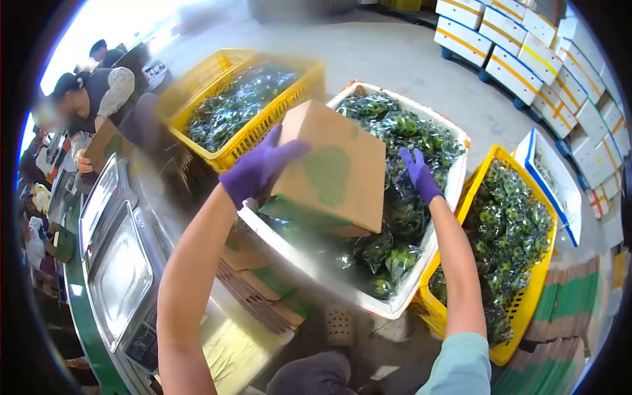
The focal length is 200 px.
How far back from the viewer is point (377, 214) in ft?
1.103

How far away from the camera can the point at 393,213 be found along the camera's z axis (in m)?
0.415

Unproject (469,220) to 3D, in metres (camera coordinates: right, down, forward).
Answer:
(0.442, 0.059, 0.524)

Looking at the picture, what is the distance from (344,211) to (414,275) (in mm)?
204

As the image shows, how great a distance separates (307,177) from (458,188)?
38.8 centimetres

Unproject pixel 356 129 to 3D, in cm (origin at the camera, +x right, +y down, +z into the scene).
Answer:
(5.2, -13.8, 36.5)

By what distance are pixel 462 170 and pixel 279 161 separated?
1.537ft

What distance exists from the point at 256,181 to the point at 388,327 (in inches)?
24.81

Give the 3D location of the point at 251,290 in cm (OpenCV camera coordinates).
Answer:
(-17.9, 20.6, 41.5)

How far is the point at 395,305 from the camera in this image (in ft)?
1.106

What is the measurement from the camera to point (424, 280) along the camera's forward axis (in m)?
0.353

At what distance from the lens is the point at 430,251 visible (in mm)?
373

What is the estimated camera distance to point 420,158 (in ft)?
1.538

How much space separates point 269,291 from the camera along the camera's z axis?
43.9 cm

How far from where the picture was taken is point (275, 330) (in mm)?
373

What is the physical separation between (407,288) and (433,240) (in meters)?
0.115

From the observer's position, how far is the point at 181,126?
0.641 m

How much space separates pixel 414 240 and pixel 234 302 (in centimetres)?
44.3
